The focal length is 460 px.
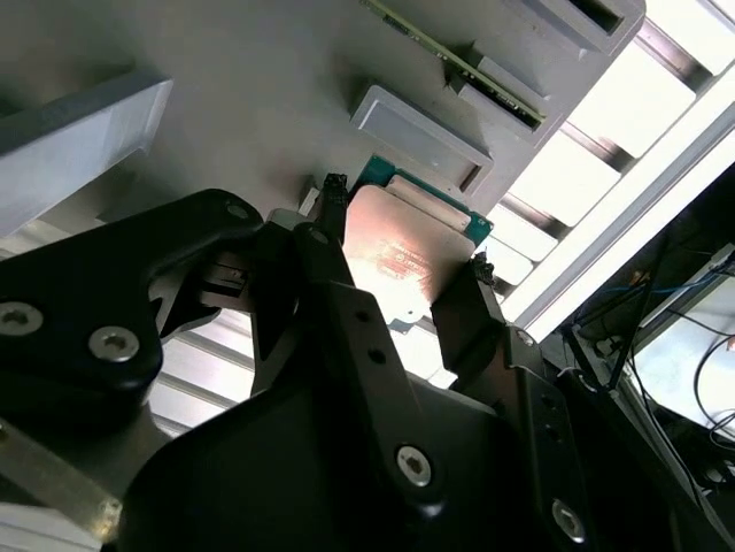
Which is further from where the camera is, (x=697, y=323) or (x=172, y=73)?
(x=697, y=323)

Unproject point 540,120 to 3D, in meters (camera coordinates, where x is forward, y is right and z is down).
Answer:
(0.157, 0.061, -0.053)

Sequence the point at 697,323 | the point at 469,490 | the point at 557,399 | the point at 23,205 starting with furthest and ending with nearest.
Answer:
1. the point at 697,323
2. the point at 23,205
3. the point at 557,399
4. the point at 469,490

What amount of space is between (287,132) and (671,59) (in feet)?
0.506

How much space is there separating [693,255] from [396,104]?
47.80 inches

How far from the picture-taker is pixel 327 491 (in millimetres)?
62

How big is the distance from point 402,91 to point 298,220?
86mm

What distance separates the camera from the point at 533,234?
218mm

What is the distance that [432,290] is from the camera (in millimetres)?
152

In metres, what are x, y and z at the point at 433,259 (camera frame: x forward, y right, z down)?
(0.145, 0.022, -0.005)

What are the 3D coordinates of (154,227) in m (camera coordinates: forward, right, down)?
(0.090, -0.042, -0.009)

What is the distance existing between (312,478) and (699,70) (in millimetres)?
211

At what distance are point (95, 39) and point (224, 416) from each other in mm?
171

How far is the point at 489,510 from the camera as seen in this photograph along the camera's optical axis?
6.8 cm

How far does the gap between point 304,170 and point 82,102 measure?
0.085 metres

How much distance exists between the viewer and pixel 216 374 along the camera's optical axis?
27.5 cm

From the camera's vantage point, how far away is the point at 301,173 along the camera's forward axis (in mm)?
196

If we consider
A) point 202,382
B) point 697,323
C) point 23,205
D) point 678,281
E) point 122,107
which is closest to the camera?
point 23,205

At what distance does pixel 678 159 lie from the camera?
19.7 centimetres

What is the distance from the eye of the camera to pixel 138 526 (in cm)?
5.0

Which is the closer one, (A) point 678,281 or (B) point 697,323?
(A) point 678,281

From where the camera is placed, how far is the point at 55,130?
119 millimetres

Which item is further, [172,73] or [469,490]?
[172,73]
